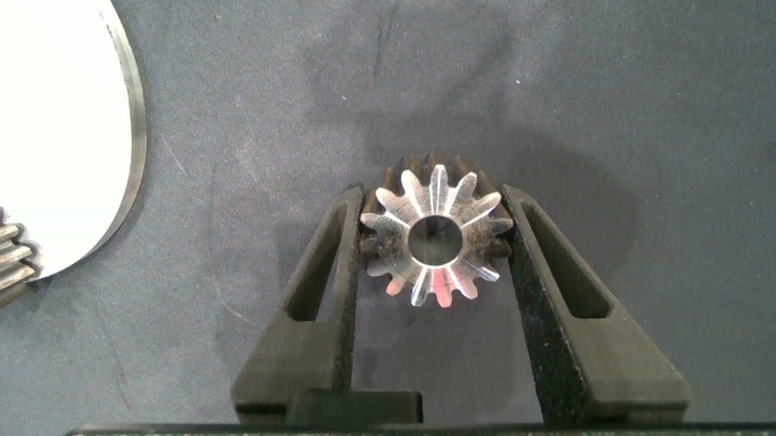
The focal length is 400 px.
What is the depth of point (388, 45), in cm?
11.4
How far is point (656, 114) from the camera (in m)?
0.115
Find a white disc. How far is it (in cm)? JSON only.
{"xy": [70, 91], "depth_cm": 11.6}
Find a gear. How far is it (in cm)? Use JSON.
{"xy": [456, 223], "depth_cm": 10.7}
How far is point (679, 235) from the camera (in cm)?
12.7
